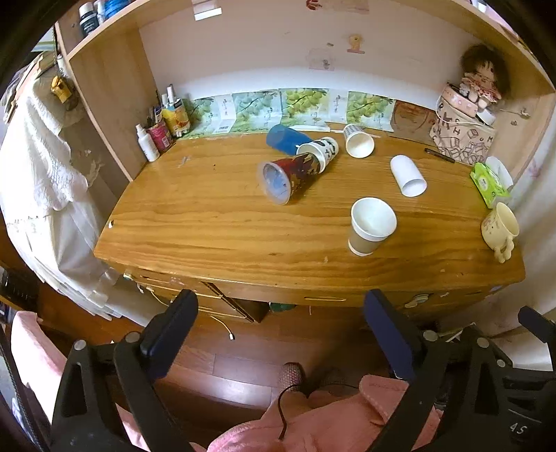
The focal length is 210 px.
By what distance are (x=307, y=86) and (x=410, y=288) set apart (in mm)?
586

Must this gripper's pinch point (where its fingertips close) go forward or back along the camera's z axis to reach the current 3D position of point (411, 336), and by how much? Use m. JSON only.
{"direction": "back", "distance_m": 0.064}

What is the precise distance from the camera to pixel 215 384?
31.96 inches

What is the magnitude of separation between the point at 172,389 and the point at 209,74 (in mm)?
1384

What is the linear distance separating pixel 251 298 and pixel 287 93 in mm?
583

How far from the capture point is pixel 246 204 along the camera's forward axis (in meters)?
0.425

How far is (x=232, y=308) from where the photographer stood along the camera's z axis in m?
0.616

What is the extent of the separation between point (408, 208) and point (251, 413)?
103.8 cm

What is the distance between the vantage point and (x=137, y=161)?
0.523m

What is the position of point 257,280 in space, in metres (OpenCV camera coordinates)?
(-0.034, 0.078, 0.337)

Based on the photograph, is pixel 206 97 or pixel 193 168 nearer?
pixel 193 168

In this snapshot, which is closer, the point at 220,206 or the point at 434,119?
the point at 220,206

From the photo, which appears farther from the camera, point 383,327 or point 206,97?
point 206,97

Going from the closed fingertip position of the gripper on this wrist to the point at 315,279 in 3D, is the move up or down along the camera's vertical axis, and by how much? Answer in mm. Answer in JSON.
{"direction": "down", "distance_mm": 41}

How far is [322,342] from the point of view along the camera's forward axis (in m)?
0.894

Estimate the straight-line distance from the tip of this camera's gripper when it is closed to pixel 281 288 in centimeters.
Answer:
21.1

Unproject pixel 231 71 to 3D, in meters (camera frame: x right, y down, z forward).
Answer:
(-0.142, -0.479, 0.496)

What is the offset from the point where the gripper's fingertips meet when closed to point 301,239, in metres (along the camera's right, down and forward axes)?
(0.040, -0.021, 0.241)

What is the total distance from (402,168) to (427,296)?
278 mm

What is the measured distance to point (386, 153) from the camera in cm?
49.2

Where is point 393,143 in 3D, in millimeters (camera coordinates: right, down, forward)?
(332, -257, 517)

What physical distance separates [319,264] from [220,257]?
0.172 meters

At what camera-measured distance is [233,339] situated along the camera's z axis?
92.9cm

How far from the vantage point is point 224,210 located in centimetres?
42.2

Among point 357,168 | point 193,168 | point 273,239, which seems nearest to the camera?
point 273,239

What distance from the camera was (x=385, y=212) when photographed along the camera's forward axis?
11.67 inches

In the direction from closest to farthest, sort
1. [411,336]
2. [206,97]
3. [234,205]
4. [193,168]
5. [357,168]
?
[411,336] < [234,205] < [357,168] < [193,168] < [206,97]
